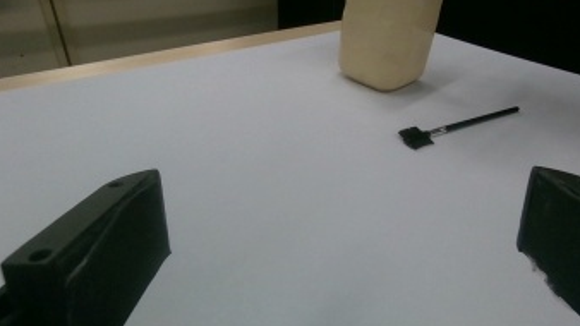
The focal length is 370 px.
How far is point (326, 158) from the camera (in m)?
0.293
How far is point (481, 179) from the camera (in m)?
0.287
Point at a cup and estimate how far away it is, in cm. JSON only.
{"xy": [392, 9], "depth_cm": 35.6}
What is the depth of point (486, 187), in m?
0.277
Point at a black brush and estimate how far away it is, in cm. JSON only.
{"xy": [417, 138], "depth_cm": 32.4}
